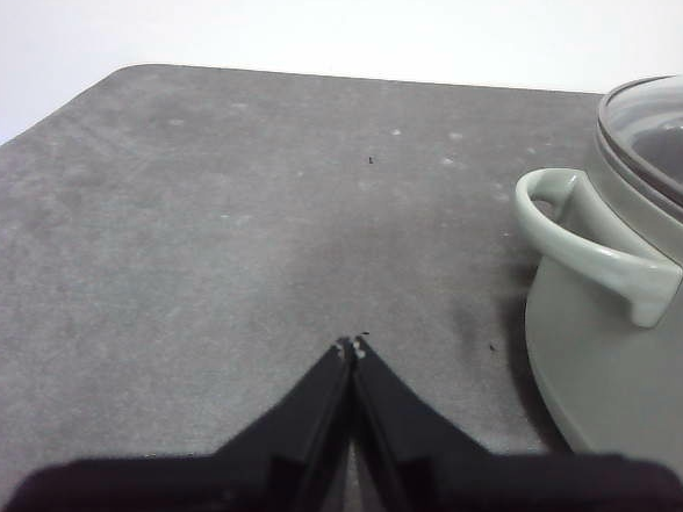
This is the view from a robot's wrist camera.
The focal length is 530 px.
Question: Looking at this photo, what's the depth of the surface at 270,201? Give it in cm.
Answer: The depth is 43.1 cm.

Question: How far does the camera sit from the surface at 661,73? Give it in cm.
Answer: The camera is 72.5 cm from the surface at 661,73.

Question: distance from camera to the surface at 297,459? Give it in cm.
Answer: About 7.6 cm from the camera.

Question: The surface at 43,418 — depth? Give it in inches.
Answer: 10.0 in or so.

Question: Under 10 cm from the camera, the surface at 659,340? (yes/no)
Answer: no

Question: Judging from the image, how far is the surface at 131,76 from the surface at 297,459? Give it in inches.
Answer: Estimated: 28.6 in.

